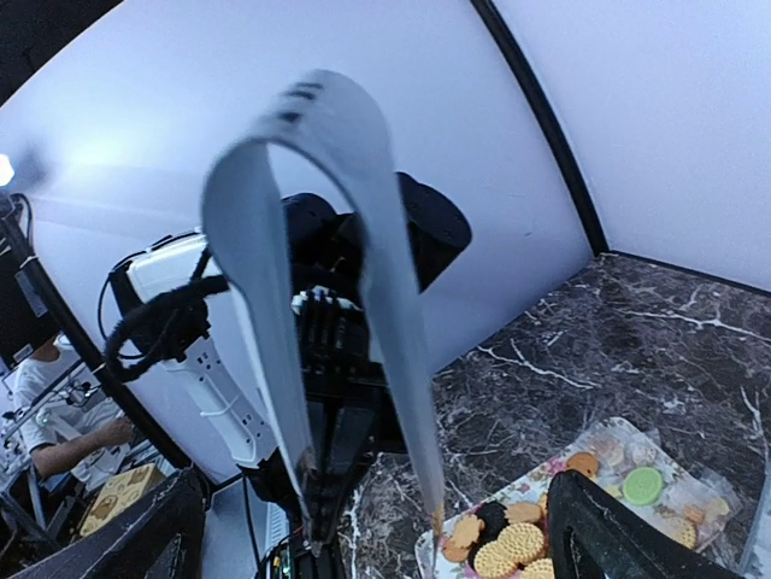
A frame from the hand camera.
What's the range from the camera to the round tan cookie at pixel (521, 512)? Depth: 386 mm.
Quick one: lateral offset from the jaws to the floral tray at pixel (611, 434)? I'd say 278 mm right.
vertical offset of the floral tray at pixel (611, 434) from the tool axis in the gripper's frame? You'd move 243 mm down.
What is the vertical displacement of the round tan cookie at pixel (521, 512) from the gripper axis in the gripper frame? Looks like 296 mm down.
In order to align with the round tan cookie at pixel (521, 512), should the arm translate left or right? Right, judging by the image.
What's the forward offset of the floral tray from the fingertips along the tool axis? I'd say 237 mm.
